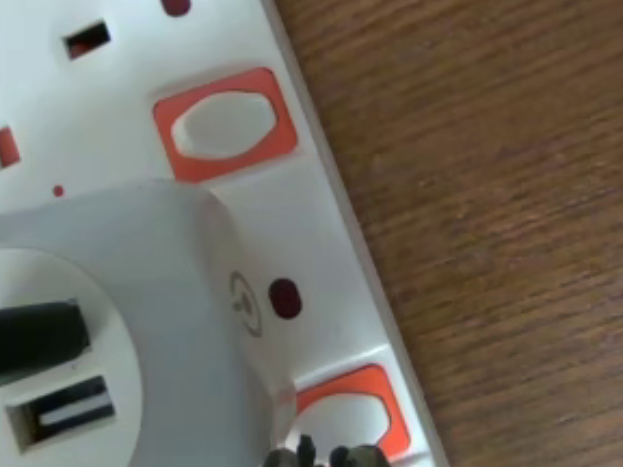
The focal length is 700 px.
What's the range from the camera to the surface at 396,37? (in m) 0.139 m
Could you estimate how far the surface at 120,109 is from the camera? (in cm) 12.1 cm
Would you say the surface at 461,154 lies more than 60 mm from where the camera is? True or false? true
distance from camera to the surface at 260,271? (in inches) 4.6 in
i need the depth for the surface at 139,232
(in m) 0.089 m
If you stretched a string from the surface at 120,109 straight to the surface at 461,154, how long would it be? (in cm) 6.4 cm
